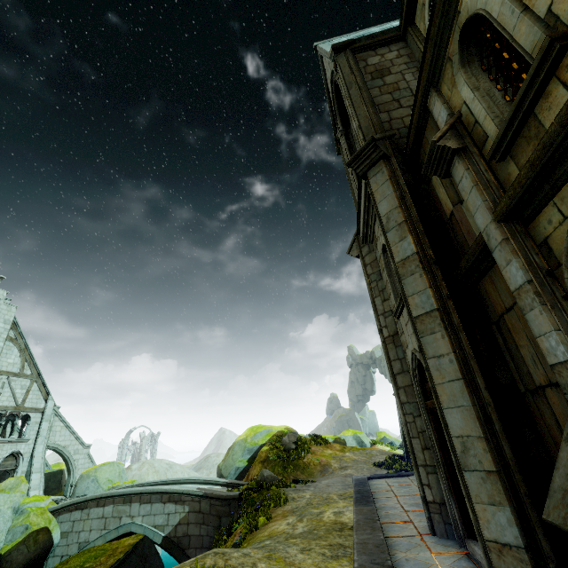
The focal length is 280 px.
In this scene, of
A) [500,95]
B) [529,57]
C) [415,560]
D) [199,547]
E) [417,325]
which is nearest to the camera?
[529,57]

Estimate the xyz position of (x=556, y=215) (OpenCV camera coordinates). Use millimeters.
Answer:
(3177, -801, 3307)

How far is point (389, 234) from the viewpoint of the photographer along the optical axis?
20.5 ft

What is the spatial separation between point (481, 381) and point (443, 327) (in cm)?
95

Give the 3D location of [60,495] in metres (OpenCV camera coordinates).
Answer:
(-19.35, 18.35, 24.62)

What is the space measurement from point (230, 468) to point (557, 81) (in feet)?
80.9

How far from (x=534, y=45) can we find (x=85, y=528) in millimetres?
24174

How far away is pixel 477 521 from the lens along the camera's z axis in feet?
13.5

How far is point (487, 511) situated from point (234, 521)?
13.3 meters

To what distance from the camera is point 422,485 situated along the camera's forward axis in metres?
7.14

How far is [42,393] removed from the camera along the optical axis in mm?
23234

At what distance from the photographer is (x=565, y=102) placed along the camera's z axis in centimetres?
270

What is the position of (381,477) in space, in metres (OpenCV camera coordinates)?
(4.95, 9.87, 14.45)

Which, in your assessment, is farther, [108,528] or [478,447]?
[108,528]

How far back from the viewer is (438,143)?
475 cm

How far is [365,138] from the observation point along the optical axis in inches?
317

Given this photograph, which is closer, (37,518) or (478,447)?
(478,447)

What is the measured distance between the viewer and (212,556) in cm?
593

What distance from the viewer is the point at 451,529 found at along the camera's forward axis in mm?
6461

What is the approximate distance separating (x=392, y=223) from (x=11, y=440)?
29153mm

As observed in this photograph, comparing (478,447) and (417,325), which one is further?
(417,325)

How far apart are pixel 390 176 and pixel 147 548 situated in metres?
10.9

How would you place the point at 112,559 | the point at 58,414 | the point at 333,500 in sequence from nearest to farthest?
the point at 112,559 < the point at 333,500 < the point at 58,414
